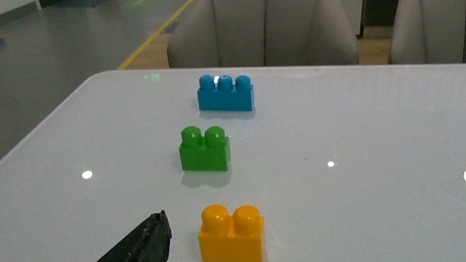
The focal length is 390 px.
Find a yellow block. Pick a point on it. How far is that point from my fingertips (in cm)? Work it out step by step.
Where the fingertips would meet: pixel (315, 207), depth ≈ 10.2 cm
Yellow block: pixel (231, 234), depth ≈ 38.5 cm
Ahead = object depth - fingertip depth = 38.5 - 10.2 = 28.3 cm
Right of the fingertips ≈ -5.8 cm
Down from the fingertips ≈ 8.6 cm
Total distance = √(ahead² + right² + down²) = √(28.3² + (-5.8)² + 8.6²) = 30.1 cm
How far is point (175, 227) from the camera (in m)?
0.453
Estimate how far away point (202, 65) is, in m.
1.022
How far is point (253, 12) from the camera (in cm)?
101.0
